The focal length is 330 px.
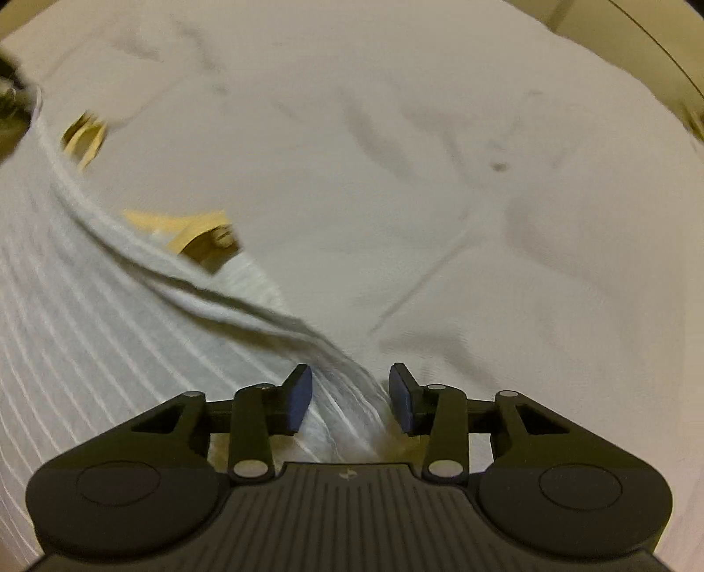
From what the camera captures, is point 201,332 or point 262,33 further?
point 262,33

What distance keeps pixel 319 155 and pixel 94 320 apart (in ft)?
0.562

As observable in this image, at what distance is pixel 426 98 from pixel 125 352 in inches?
10.92

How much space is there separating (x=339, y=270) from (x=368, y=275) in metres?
0.016

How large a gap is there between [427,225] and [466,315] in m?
0.061

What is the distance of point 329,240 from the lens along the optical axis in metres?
0.182

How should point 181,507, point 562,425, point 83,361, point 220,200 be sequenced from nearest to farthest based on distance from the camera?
point 181,507, point 562,425, point 83,361, point 220,200

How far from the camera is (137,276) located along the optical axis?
146mm

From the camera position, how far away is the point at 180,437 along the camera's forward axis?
6.1cm

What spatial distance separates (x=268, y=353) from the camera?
142 millimetres

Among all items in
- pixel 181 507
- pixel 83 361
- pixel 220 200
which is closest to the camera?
pixel 181 507

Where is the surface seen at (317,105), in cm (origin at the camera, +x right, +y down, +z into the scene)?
(-2.9, -14.6, 21.1)

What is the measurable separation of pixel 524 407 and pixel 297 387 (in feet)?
0.237

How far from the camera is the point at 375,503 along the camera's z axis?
0.047m

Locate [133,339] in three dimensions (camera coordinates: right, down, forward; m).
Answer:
(-0.110, 0.019, 0.134)

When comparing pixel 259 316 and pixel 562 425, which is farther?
pixel 259 316

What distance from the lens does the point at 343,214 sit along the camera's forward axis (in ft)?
0.618

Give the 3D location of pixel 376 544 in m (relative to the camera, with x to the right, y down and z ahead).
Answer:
(0.003, 0.036, 0.038)

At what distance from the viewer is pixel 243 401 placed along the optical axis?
0.088m

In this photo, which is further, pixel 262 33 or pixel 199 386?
pixel 262 33

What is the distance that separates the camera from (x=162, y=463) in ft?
0.165

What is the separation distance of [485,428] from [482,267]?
11.7 centimetres

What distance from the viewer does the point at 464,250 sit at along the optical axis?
18.7 centimetres
